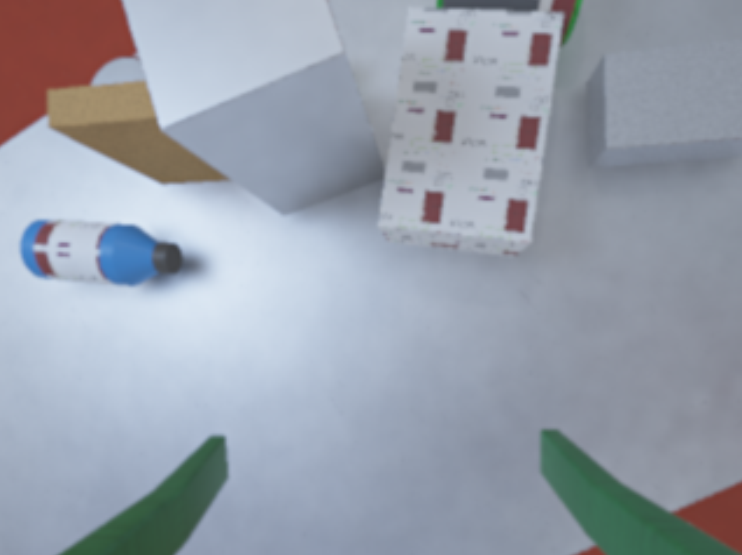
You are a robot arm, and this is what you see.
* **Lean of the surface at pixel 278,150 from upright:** 0 degrees
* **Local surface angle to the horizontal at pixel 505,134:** 0 degrees
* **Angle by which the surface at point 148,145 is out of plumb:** 0 degrees
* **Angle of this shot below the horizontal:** 80 degrees
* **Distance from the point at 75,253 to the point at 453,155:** 342 millimeters
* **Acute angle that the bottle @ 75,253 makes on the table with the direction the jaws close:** 7 degrees
